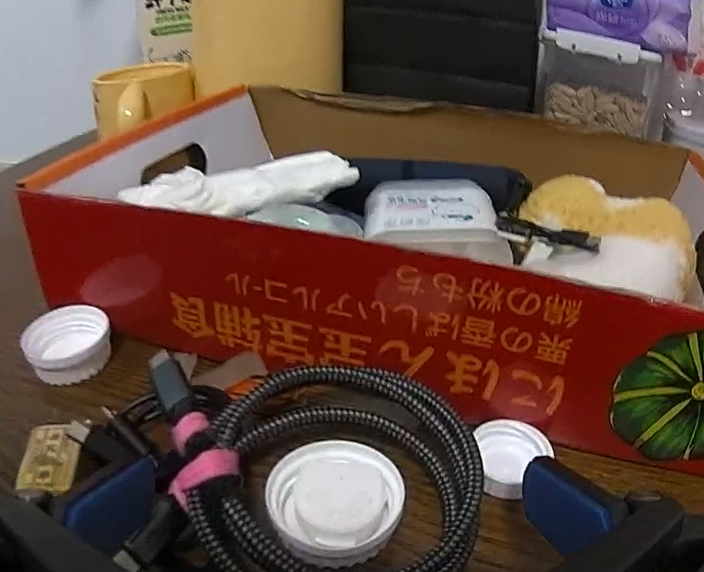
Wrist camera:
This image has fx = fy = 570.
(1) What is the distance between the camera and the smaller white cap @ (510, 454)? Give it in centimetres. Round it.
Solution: 18 cm.
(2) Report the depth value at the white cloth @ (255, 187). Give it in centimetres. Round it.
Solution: 25 cm.
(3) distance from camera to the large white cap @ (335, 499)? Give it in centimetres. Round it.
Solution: 16 cm.
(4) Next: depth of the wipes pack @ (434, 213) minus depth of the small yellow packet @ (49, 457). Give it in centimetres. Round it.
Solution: 8 cm.
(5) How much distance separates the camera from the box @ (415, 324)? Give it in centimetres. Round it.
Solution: 19 cm.
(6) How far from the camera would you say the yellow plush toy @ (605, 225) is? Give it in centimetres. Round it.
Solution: 25 cm.
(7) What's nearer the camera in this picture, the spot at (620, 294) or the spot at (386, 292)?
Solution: The spot at (620, 294).
